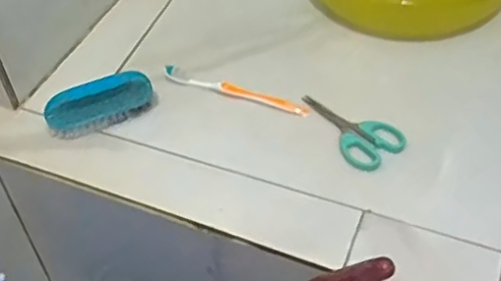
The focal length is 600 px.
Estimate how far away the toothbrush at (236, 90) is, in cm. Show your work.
Opposite edges: (163, 71), (307, 115)
Physical size across the line of sight ≈ 17.2 cm
Size in pixels = √((307 - 163)² + (115 - 71)²) = 151 px
Depth = focal length · physical size / size in pixels = 600 · 17.2 / 151 = 68.3 cm
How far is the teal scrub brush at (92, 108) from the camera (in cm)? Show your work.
Opposite edges: (44, 121), (152, 85)
Physical size across the line of sight ≈ 12.6 cm
Size in pixels = √((152 - 44)² + (121 - 85)²) = 114 px
Depth = focal length · physical size / size in pixels = 600 · 12.6 / 114 = 66.3 cm
